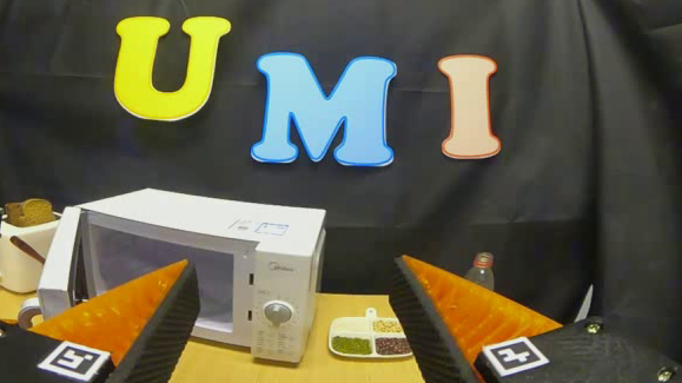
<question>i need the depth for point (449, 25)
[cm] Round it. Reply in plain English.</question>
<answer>Depth: 87 centimetres.</answer>
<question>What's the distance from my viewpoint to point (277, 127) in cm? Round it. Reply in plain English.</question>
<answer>That's 87 centimetres.</answer>
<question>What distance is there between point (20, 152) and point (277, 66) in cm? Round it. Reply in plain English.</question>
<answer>They're about 84 centimetres apart.</answer>
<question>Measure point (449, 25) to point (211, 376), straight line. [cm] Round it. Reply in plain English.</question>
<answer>approx 101 centimetres</answer>
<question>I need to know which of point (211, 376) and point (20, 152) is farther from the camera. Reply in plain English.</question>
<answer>It's point (20, 152).</answer>
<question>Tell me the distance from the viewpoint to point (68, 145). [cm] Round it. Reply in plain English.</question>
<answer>Around 83 centimetres.</answer>
